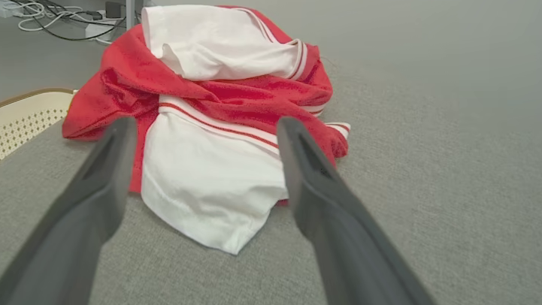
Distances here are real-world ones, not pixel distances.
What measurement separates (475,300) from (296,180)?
0.22 meters

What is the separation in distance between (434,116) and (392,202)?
164 mm

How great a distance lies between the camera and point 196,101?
28.4 cm

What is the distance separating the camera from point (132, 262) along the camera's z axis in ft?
0.76

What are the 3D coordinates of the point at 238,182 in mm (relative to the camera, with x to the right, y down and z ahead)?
(-22, 20, 249)

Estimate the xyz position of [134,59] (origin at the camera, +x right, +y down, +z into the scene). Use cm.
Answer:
(-11.3, -7.6, 29.0)

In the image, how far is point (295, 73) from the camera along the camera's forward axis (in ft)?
1.08

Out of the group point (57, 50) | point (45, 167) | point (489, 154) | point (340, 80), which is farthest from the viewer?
point (57, 50)

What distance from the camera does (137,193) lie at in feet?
0.87

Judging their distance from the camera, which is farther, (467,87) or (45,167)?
(467,87)

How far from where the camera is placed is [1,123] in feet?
2.16

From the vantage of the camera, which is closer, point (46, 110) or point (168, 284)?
point (168, 284)

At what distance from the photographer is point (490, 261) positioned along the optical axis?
0.907 ft

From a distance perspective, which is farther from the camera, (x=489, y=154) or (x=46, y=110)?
(x=46, y=110)

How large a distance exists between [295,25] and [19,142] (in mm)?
648

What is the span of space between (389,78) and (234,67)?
10.32 inches

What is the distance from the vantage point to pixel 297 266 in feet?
0.83

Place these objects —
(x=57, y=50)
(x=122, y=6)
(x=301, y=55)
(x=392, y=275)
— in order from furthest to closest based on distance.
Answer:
(x=122, y=6) → (x=57, y=50) → (x=301, y=55) → (x=392, y=275)

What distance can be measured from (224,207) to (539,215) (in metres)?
0.25

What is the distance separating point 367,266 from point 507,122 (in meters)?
0.45

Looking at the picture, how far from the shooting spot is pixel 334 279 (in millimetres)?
72

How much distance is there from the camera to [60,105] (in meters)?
0.74

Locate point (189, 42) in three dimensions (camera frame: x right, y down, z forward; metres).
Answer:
(-0.069, -0.093, 0.302)
